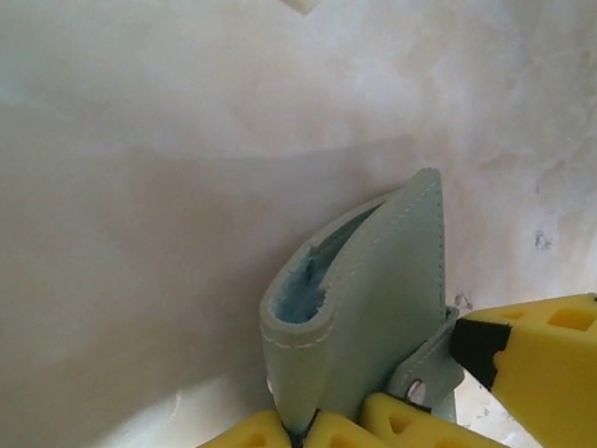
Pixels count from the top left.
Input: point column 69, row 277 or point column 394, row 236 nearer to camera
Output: Going with point column 69, row 277.
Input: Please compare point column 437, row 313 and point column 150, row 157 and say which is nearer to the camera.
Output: Looks like point column 150, row 157.
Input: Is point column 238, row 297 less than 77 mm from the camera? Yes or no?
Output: No
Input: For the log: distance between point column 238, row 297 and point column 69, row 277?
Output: 35 mm
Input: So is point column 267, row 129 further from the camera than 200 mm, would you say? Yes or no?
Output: No
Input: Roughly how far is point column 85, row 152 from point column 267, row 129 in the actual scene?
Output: ~37 mm
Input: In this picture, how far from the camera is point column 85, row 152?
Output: Approximately 83 mm.
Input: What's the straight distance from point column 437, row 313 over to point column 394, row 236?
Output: Estimated: 38 mm.
